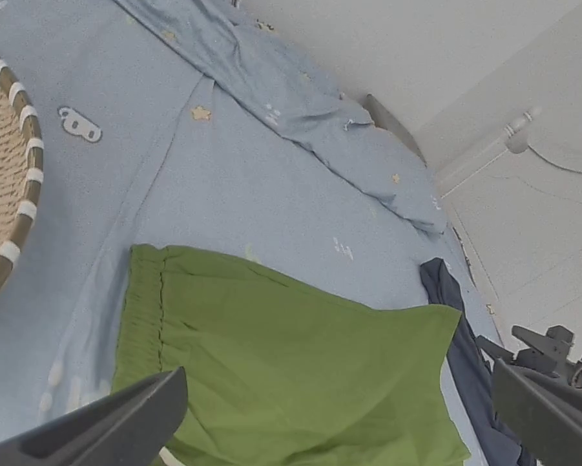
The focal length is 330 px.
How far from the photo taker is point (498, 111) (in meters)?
1.361

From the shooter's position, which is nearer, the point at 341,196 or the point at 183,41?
the point at 183,41

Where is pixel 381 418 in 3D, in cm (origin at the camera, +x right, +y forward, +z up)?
(10.1, 36.1, -22.1)

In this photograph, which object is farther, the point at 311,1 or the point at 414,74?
the point at 414,74

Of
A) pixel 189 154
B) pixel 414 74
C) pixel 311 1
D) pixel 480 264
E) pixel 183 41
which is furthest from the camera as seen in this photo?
pixel 414 74

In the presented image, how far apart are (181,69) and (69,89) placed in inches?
8.65

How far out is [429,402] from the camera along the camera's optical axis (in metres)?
0.453

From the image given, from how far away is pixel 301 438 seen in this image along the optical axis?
0.248 meters

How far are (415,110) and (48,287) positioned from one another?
1877 millimetres

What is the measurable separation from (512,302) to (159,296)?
108.1 cm

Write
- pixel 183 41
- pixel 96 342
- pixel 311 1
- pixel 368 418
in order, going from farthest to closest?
1. pixel 311 1
2. pixel 183 41
3. pixel 368 418
4. pixel 96 342

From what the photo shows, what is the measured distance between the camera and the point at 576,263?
0.810 meters

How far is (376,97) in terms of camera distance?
5.451ft

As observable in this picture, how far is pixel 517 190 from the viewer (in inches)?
42.59

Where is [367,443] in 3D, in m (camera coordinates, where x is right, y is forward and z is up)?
(0.072, 0.312, -0.220)

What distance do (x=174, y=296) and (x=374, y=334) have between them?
271 millimetres

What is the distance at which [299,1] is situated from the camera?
1314 millimetres

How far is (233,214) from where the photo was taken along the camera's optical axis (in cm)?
40.5

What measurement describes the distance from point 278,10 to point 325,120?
1026mm

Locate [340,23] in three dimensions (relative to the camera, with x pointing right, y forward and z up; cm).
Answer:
(21.1, 138.5, 97.9)

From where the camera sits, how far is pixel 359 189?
0.747 meters

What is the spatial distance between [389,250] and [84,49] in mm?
625
